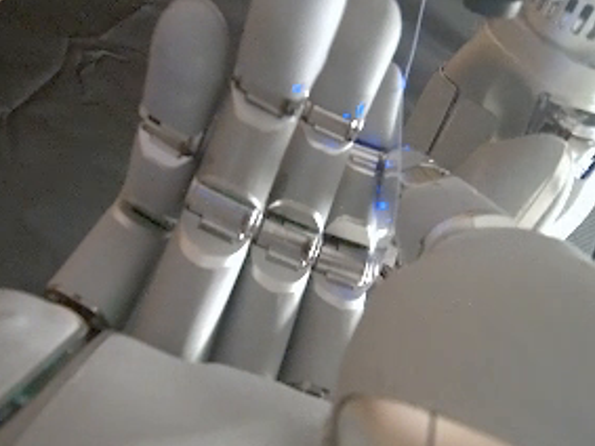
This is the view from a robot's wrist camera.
Q1. Let me know the depth of point (34, 13). [meters]
A1. Approximately 0.545 m

Q2. Checking: how far is point (125, 72) from my camera right now, in meters?
A2. Approximately 0.590 m

Q3. Find the depth of point (51, 1). [meters]
A3. Approximately 0.559 m

Q4. Depth check: is point (476, 131) in front of point (585, 53) from the camera's point of view? (Y/N)
A4. N

Q5. depth from camera for point (560, 203)
[meters]
A5. Approximately 0.164 m

Q6. Let me know the depth of point (482, 142). [meters]
A6. Approximately 0.209 m

